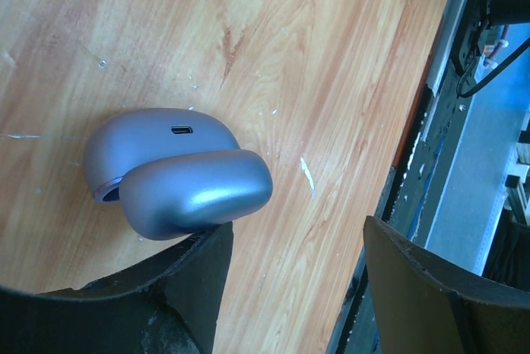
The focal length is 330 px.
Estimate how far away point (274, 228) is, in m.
0.217
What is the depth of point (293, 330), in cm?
25.9
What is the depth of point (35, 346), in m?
0.041
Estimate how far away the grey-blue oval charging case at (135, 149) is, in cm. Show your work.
True size ≈ 5.2 cm
Endpoints: (84, 171), (211, 117)
Apparent size = √((211 - 84)² + (171 - 117)²) = 138 px
Depth = focal length · true size / apparent size = 330 · 5.2 / 138 = 12.4 cm
